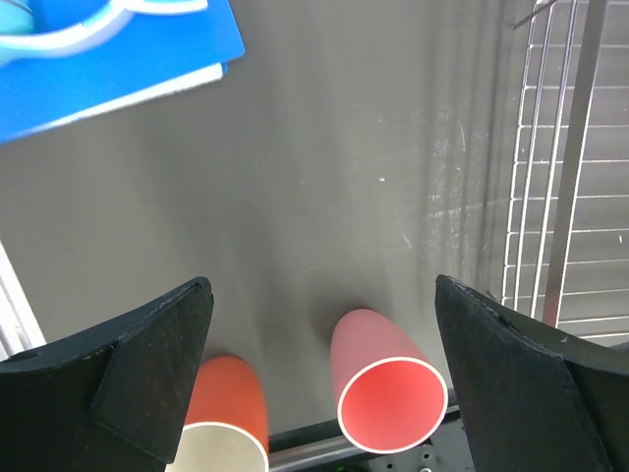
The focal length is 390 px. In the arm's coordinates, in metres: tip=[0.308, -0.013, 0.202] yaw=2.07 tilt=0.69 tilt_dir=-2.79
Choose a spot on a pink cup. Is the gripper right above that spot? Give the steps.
Pink cup: at (386, 391)
Spot straight below the gripper: (299, 218)
Offset right in the picture: about 0.067 m
Offset up in the picture: about -0.139 m
Picture right, in the arm's axes = (cos(yaw), sin(yaw)) = (cos(2.07), sin(2.07)) = (-0.479, 0.878)
Picture up, in the arm's axes = (-sin(yaw), cos(yaw)) = (-0.878, -0.479)
Move = offset right * picture right + offset up * picture up = 0.067 * (-0.479, 0.878) + (-0.139) * (-0.878, -0.479) = (0.090, 0.125) m
New position = tip + move = (0.308, -0.013) + (0.090, 0.125) = (0.398, 0.112) m
Distance to move = sqrt(0.090^2 + 0.125^2) = 0.154 m
Lined up (within 0.02 m)? 0.154 >= 0.02, so no
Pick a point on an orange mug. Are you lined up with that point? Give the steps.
Orange mug: at (227, 425)
Spot straight below the gripper: (299, 218)
Offset right in the picture: about -0.055 m
Offset up in the picture: about -0.124 m
Picture right, in the arm's axes = (cos(yaw), sin(yaw)) = (cos(2.07), sin(2.07)) = (-0.479, 0.878)
Picture up, in the arm's axes = (-sin(yaw), cos(yaw)) = (-0.878, -0.479)
Move = offset right * picture right + offset up * picture up = -0.055 * (-0.479, 0.878) + (-0.124) * (-0.878, -0.479) = (0.135, 0.011) m
New position = tip + move = (0.308, -0.013) + (0.135, 0.011) = (0.443, -0.002) m
Distance to move = sqrt(0.135^2 + 0.011^2) = 0.135 m
Lined up (within 0.02 m)? 0.135 >= 0.02, so no
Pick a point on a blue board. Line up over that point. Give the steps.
Blue board: at (118, 69)
Spot straight below the gripper: (299, 218)
Offset right in the picture: about -0.132 m
Offset up in the picture: about 0.117 m
Picture right, in the arm's axes = (cos(yaw), sin(yaw)) = (cos(2.07), sin(2.07)) = (-0.479, 0.878)
Picture up, in the arm's axes = (-sin(yaw), cos(yaw)) = (-0.878, -0.479)
Move = offset right * picture right + offset up * picture up = -0.132 * (-0.479, 0.878) + 0.117 * (-0.878, -0.479) = (-0.039, -0.172) m
New position = tip + move = (0.308, -0.013) + (-0.039, -0.172) = (0.269, -0.185) m
Distance to move = sqrt((-0.039)^2 + (-0.172)^2) = 0.176 m
Already lined up (within 0.02 m)? 0.176 >= 0.02, so no
